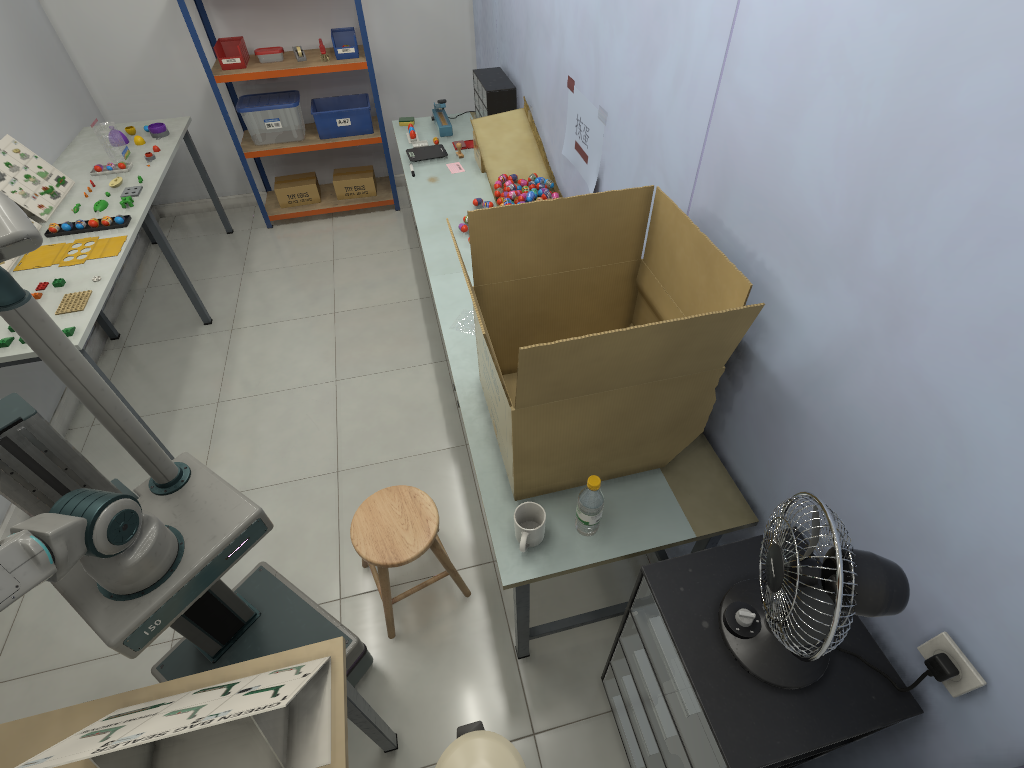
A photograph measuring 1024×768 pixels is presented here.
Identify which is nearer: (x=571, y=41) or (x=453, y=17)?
(x=571, y=41)

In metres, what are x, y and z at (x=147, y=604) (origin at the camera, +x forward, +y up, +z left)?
(1.023, -0.432, 0.715)

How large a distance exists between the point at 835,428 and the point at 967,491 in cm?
26.2

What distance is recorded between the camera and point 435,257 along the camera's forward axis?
7.435 ft

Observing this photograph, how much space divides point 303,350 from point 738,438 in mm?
2422

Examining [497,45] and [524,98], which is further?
[497,45]

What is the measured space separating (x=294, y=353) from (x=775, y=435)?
8.395 ft

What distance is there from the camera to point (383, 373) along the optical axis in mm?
2844

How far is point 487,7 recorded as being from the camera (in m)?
3.217

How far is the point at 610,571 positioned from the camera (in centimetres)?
205.6

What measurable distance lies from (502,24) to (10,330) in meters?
2.760

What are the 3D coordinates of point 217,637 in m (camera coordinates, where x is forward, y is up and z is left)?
(1.601, -0.778, 0.904)

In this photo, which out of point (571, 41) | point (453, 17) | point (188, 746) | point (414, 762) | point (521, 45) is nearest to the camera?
point (188, 746)

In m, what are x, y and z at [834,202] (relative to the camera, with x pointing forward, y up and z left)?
(0.952, 0.331, -0.589)

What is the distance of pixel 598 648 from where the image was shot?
6.111 feet

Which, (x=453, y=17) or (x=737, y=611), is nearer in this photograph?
(x=737, y=611)

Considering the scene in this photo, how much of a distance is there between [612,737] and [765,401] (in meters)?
1.207

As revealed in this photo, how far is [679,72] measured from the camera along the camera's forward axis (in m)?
1.352

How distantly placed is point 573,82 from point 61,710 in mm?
2418

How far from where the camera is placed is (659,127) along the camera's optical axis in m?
1.501

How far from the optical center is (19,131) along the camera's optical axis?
2.705m

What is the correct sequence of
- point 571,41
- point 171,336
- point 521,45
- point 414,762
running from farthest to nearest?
1. point 171,336
2. point 521,45
3. point 571,41
4. point 414,762

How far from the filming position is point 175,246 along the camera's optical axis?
379.1 centimetres
